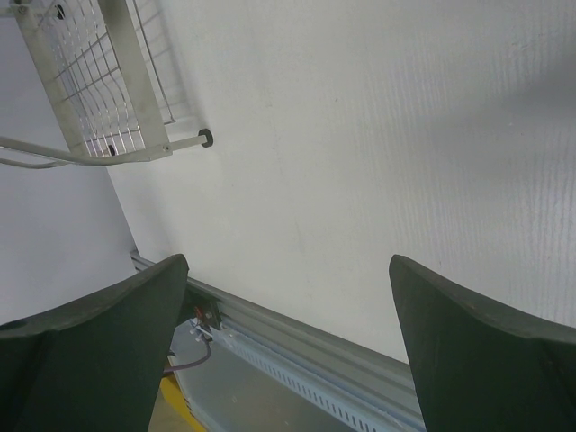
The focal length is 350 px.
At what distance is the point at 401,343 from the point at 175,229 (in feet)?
1.47

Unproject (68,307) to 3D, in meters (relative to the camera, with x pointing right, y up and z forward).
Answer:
(-0.056, -0.022, 0.089)

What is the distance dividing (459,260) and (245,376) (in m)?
0.52

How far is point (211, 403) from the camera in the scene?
0.89 metres

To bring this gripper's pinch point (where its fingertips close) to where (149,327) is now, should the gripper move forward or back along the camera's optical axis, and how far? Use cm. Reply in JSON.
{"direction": "back", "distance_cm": 3.8}

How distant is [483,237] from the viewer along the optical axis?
0.808ft

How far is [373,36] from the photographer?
249mm

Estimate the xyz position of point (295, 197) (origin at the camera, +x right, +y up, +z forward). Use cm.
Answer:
(0.7, 2.5, 37.2)

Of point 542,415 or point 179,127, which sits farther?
point 179,127

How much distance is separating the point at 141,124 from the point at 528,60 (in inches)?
14.38

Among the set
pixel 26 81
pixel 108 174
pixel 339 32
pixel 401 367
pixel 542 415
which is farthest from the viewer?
pixel 108 174

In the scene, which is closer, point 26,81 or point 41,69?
point 41,69

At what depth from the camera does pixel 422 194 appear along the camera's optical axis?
26.8 cm

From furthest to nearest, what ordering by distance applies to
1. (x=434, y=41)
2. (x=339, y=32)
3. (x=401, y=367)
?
(x=401, y=367) > (x=339, y=32) > (x=434, y=41)

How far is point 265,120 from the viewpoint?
0.36 metres

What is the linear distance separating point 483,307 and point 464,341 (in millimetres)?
10

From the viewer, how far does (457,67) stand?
21.8 cm

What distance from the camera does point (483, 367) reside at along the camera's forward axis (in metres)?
0.08

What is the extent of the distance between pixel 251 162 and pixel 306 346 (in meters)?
0.25

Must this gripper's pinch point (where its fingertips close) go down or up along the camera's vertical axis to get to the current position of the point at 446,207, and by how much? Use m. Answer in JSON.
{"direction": "up", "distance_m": 0.027}

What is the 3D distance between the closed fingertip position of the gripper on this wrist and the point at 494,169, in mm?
162

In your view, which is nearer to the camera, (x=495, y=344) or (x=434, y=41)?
(x=495, y=344)

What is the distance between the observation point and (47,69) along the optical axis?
0.66 meters

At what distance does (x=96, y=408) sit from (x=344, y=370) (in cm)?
38.5

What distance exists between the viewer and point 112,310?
0.293 ft

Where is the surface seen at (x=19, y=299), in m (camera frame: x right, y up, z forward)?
(-0.593, -0.173, 0.763)

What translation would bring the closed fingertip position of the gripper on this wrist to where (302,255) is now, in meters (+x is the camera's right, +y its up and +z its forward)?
(0.017, -0.021, 0.250)
